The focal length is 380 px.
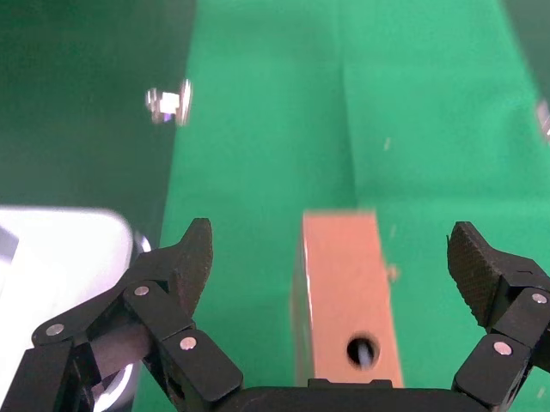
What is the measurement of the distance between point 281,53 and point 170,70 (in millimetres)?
183

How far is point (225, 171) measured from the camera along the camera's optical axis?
0.535 meters

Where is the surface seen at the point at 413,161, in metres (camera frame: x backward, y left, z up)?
(-0.510, -0.194, 0.062)

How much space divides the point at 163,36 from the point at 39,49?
0.701ft

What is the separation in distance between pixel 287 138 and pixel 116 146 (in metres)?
0.253

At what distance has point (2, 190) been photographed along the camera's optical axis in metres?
0.565

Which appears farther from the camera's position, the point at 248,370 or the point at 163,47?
the point at 163,47

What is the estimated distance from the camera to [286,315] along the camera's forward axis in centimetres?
44.0

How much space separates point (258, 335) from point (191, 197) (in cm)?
20.6

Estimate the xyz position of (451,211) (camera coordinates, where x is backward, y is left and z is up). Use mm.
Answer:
(-472, -231, -7)

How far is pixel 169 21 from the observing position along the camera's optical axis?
2.224 feet

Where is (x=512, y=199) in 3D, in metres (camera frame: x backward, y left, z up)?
(-0.471, -0.317, 0.009)

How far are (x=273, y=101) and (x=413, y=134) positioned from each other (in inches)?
8.52

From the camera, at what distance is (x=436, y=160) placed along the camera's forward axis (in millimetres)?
507

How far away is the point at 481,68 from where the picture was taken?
0.575m

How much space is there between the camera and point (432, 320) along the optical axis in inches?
16.51

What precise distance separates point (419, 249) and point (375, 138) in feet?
0.572

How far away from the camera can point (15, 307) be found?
48.6 cm

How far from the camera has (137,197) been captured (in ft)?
1.754
